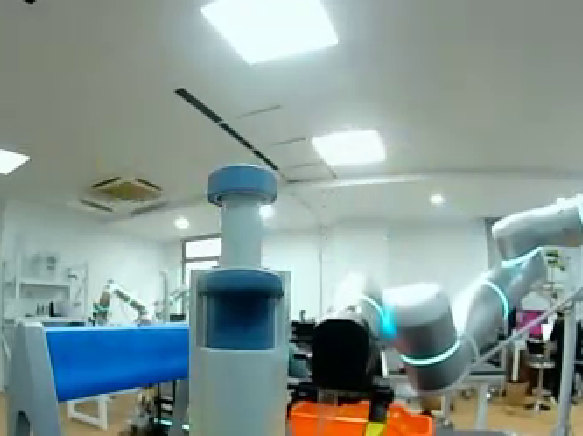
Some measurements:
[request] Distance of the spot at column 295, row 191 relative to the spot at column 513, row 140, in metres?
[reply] I get 2.633 m.
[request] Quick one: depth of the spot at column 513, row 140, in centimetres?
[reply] I'd estimate 311.5 cm.
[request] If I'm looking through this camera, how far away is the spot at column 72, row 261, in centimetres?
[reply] 464.9 cm.
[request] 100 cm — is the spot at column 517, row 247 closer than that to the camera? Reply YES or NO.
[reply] YES
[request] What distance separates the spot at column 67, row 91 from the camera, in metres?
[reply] Close to 2.263 m.
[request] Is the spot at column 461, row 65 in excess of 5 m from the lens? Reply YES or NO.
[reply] NO
